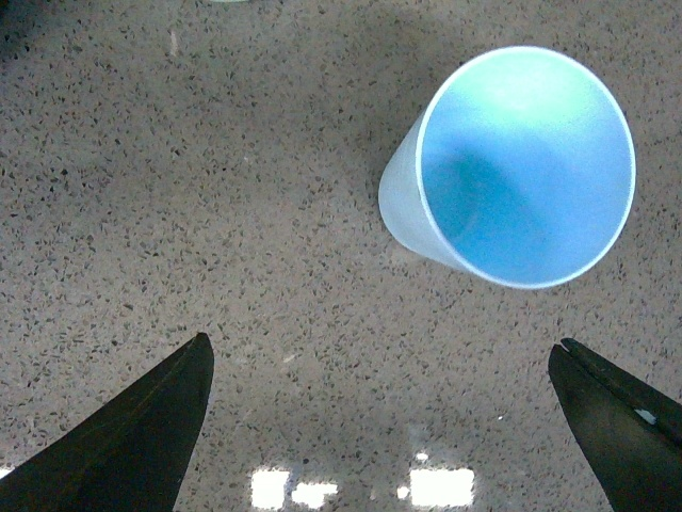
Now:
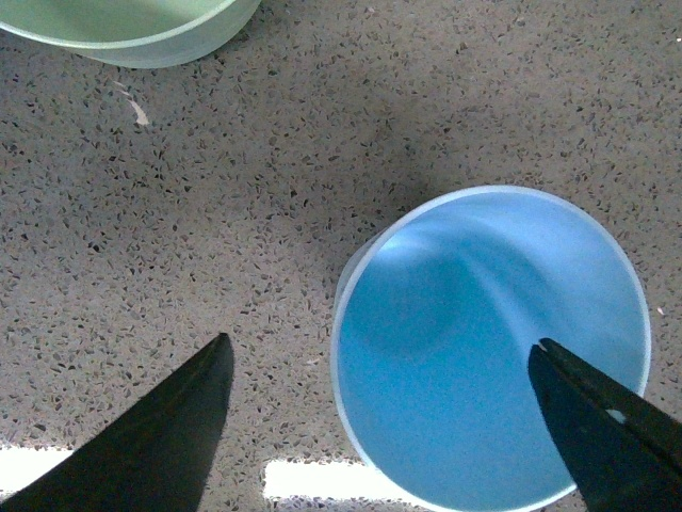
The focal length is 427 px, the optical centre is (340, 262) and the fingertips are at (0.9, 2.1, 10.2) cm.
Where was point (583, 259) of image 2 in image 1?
[579, 120]
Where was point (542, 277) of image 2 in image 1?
[547, 149]
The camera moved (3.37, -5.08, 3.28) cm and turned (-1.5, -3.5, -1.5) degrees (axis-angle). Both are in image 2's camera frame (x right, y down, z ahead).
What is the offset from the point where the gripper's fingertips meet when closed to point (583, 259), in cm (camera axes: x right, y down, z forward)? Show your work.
Match in image 1: (579, 120)
Lens distortion: small
Corrected for the turn = (579, 120) rotated by (1.5, 3.5, 1.5) degrees = (621, 109)
Parallax in y = 109 - 259 = -150 px
Pixels from centre = 109 - 262 = -153 px
Depth = (focal length * move down - pixels from centre * move ahead) / parallax = (427 * (-5.08) - (-153) * 3.28) / (-150) = (-2169.16 - (-501.84)) / (-150) = -1667.32 / (-150) = 11.1 cm
Right of the camera = (x - centre x) * depth / focal length = (583 - 340) * 11.1 / 427 = 6.3 cm
Down from the camera = (y - centre y) * depth / focal length = (259 - 262) * 11.1 / 427 = -0.1 cm
From the fingertips = (right, down, depth) - fingertips = (6.3, -0.1, 11.1) - (0.9, 2.1, 10.2) = (5.4, -2.2, 0.9) cm
Is that point where the fingertips would close? no
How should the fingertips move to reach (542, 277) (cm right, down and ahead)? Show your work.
Match in image 1: (547, 149)
Lens distortion: small
Corrected for the turn = (547, 149) rotated by (1.5, 3.5, 1.5) degrees = (585, 139)
Parallax in y = 139 - 277 = -138 px
Pixels from centre = 139 - 262 = -123 px
Depth = (focal length * move down - pixels from centre * move ahead) / parallax = (427 * (-5.08) - (-123) * 3.28) / (-138) = (-2169.16 - (-403.44)) / (-138) = -1765.72 / (-138) = 12.8 cm
Right of the camera = (x - centre x) * depth / focal length = (542 - 340) * 12.8 / 427 = 6.1 cm
Down from the camera = (y - centre y) * depth / focal length = (277 - 262) * 12.8 / 427 = 0.4 cm
From the fingertips = (right, down, depth) - fingertips = (6.1, 0.4, 12.8) - (0.9, 2.1, 10.2) = (5.2, -1.7, 2.6) cm
Is that point where the fingertips would close? no
